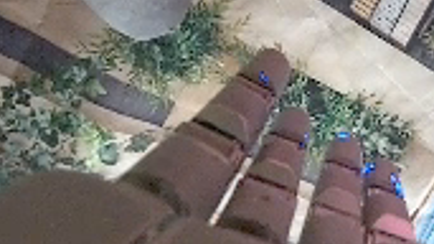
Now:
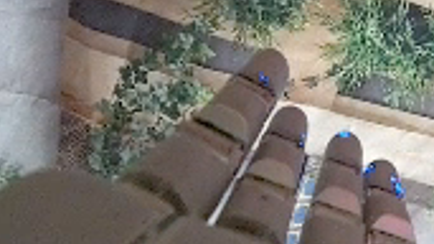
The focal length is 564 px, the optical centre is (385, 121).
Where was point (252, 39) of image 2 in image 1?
[147, 84]
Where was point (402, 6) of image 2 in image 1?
[300, 79]
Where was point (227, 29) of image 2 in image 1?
[122, 70]
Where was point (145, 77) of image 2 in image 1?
[28, 101]
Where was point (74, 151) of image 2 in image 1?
out of view
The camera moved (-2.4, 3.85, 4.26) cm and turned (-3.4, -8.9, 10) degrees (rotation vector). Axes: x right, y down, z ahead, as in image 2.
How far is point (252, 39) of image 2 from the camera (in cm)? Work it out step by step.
Match in image 1: (147, 84)
Lens distortion: small, but non-square pixels can throw off triangulation
Depth by eye ~ 54.0 cm
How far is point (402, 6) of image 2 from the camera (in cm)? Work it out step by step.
Match in image 1: (300, 79)
Lens distortion: small, but non-square pixels can throw off triangulation
Depth by eye ~ 58.8 cm
